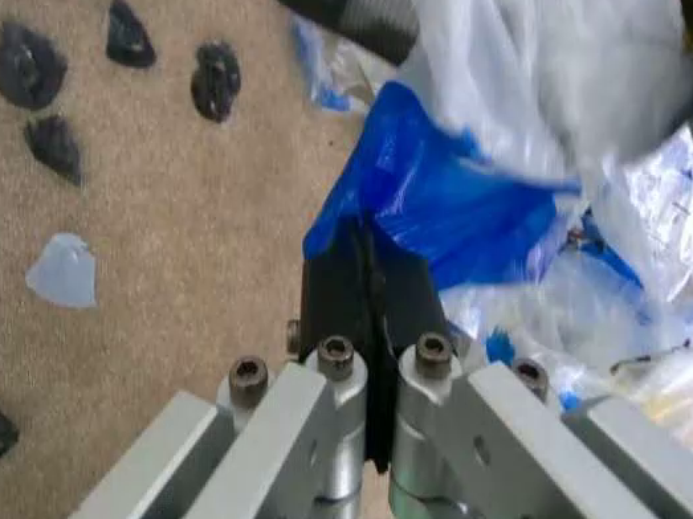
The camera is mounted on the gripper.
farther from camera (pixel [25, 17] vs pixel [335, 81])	Pixel [335, 81].
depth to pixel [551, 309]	69 cm.
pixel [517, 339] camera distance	67 cm.
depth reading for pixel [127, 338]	42 cm.
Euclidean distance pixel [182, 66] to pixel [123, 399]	28 cm.
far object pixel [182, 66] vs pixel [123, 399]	Pixel [182, 66].
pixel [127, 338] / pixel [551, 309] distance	60 cm.
